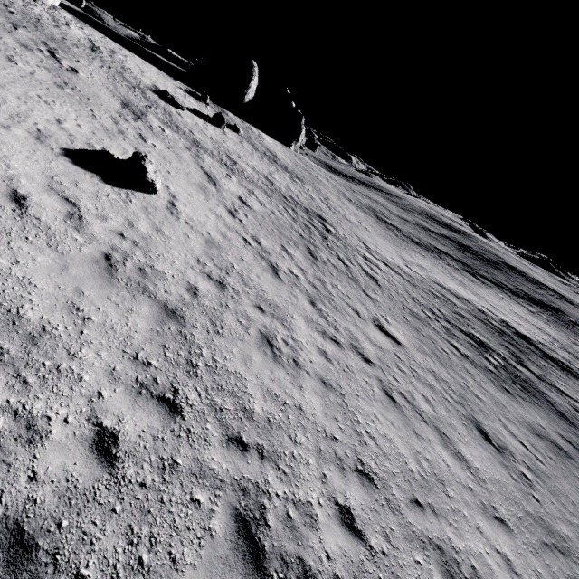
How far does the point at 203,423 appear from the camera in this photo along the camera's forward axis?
16.1 ft

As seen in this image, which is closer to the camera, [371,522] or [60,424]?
[60,424]

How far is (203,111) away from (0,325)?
3095 centimetres

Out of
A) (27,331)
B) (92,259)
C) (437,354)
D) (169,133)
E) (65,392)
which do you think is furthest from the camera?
(169,133)

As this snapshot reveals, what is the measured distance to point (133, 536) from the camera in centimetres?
340

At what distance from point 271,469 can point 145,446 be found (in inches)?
83.2

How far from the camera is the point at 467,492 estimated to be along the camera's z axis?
23.4ft

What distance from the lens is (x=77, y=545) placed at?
3.11m

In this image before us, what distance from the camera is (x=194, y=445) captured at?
4555 millimetres

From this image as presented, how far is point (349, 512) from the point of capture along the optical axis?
515cm

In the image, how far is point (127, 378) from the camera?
477 centimetres

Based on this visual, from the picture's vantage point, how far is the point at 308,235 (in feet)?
58.0

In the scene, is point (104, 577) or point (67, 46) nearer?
point (104, 577)

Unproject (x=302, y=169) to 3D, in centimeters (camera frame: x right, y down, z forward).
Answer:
(184, -1682, 4062)

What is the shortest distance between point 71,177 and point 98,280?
421 centimetres

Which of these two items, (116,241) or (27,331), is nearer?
(27,331)

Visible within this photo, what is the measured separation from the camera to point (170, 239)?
28.4 feet

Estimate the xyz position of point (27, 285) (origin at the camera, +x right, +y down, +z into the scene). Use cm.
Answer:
(-450, -7, 497)

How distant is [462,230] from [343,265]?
66.9 metres

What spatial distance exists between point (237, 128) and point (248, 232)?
81.2 feet

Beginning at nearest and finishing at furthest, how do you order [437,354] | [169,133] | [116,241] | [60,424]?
1. [60,424]
2. [116,241]
3. [437,354]
4. [169,133]

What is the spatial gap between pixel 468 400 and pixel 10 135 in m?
17.1

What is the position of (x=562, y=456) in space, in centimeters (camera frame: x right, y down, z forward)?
(1047, 641, 1112)
